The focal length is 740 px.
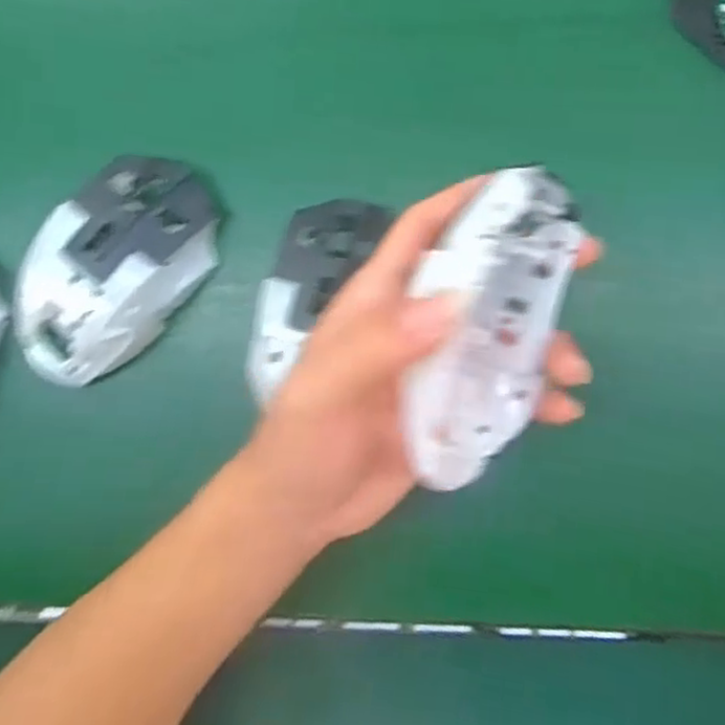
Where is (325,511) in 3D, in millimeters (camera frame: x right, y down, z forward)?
(-12, 50, 281)

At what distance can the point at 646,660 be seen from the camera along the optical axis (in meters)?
0.343

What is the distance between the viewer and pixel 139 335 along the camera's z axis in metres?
0.349

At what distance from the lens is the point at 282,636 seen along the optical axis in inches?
14.16

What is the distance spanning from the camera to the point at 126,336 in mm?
345

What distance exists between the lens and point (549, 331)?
277 mm

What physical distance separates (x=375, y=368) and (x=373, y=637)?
0.178 m

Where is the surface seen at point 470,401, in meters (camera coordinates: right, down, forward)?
(0.042, 0.011, 0.282)

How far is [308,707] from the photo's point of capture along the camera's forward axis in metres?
0.362

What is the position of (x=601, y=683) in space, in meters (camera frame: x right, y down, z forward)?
(0.107, 0.136, 0.346)

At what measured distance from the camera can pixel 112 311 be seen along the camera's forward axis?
0.336 meters

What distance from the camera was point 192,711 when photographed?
0.350 meters

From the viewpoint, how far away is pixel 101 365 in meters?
0.356
